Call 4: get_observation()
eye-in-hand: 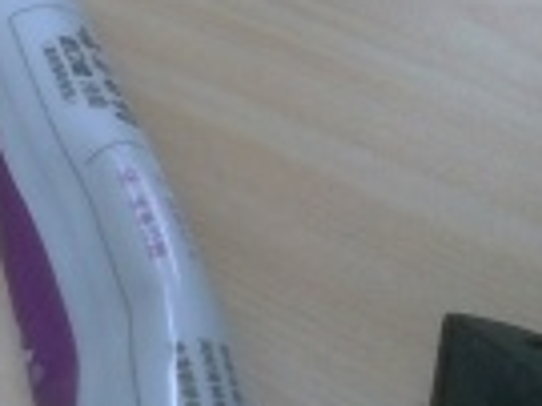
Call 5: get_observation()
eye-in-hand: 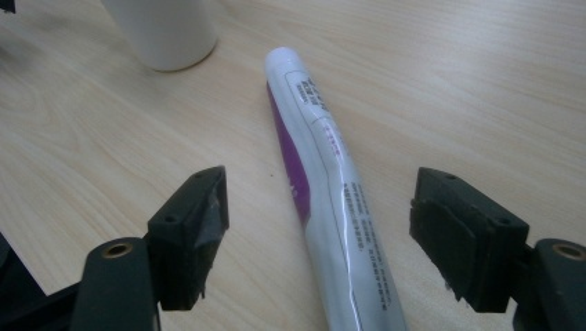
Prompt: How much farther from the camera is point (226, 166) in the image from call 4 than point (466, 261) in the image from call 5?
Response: 12.5 cm

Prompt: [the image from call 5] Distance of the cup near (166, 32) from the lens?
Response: approx. 22.1 cm

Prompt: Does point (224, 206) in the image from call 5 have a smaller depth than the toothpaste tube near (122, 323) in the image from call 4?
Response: yes

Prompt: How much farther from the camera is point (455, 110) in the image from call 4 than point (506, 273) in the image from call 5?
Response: 14.3 cm

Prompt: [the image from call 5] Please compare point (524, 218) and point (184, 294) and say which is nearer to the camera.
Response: point (184, 294)

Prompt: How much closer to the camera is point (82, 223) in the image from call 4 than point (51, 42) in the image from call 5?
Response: 15.7 cm

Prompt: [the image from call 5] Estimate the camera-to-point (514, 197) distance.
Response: approx. 15.4 cm

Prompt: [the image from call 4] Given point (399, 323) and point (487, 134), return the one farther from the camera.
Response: point (487, 134)

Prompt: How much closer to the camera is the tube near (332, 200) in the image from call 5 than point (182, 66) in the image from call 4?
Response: 8.2 cm

